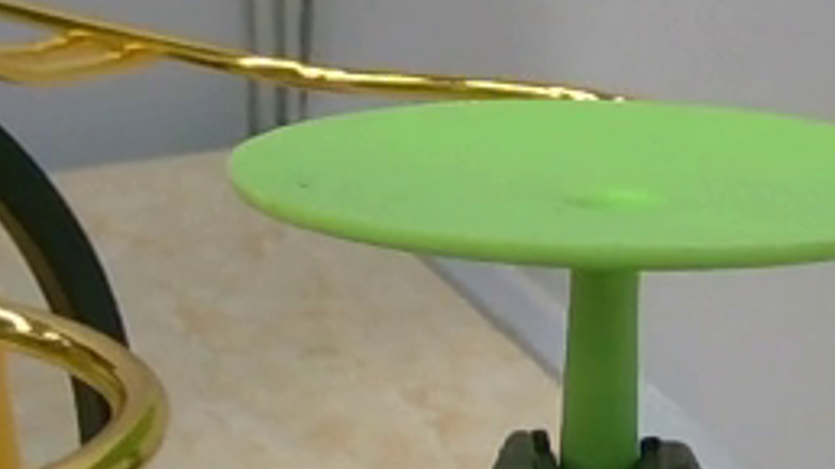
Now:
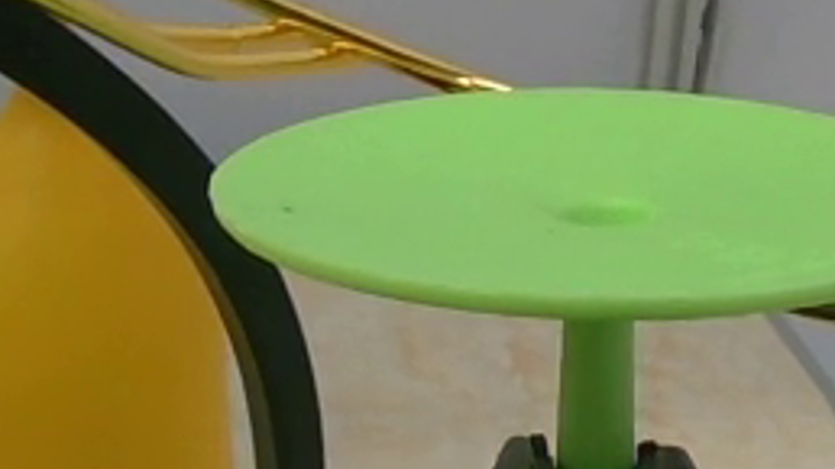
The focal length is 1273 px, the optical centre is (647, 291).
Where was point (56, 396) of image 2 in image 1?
out of view
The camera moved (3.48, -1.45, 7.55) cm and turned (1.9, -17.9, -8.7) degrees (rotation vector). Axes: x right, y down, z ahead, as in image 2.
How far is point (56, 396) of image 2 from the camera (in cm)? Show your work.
In image 1: out of view, so can't triangulate
Estimated depth ≈ 28.6 cm
